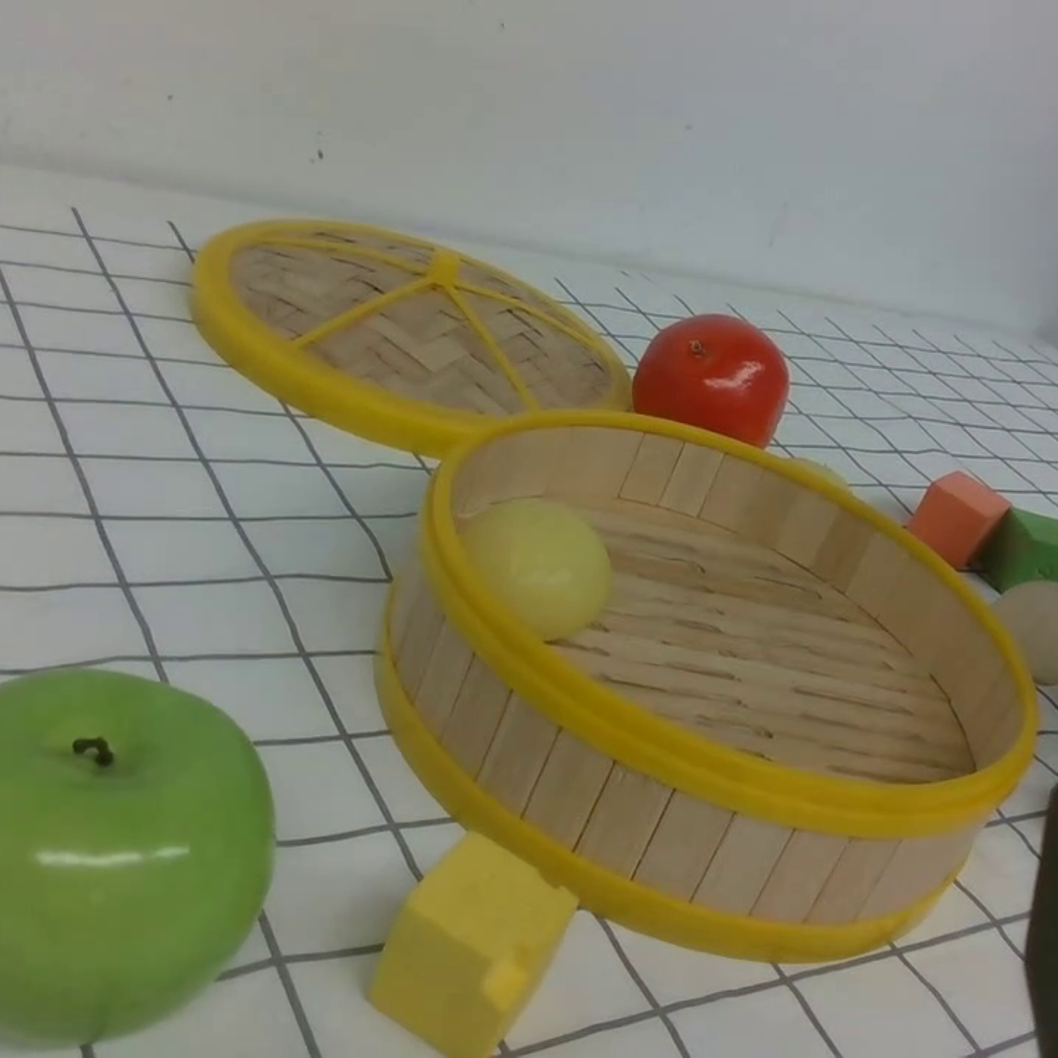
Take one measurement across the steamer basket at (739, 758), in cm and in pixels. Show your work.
Physical span ≈ 20.2 cm
Opposite edges: (424, 502), (961, 862)
Apparent span = √((961 − 424)² + (862 − 502)²) = 647 px
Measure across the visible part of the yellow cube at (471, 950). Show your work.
Physical span ≈ 3.8 cm
Opposite edges: (405, 907), (533, 990)
Apparent span = √((533 − 405)² + (990 − 907)²) = 153 px
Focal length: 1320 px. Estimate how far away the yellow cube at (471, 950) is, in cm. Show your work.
Depth = focal length × physical span ÷ apparent span = 1320 × 3.8 ÷ 153 = 32.8 cm
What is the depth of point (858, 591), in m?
0.534
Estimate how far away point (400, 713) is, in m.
0.415
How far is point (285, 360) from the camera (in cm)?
56.4
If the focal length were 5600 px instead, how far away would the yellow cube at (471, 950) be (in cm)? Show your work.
Depth = focal length × physical span ÷ apparent span = 5600 × 3.8 ÷ 153 = 139.1 cm
